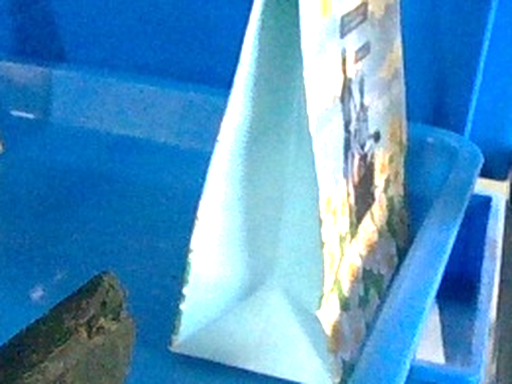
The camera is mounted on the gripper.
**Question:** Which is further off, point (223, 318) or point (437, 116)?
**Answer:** point (437, 116)

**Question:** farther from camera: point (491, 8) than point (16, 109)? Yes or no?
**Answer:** no

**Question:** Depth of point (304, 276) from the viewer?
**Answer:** about 9.9 in

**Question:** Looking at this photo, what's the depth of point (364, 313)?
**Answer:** about 11.2 in

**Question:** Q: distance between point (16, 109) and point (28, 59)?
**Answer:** about 1.2 in

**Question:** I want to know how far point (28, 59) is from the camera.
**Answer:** about 18.7 in

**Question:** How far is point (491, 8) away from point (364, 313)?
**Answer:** about 7.0 in

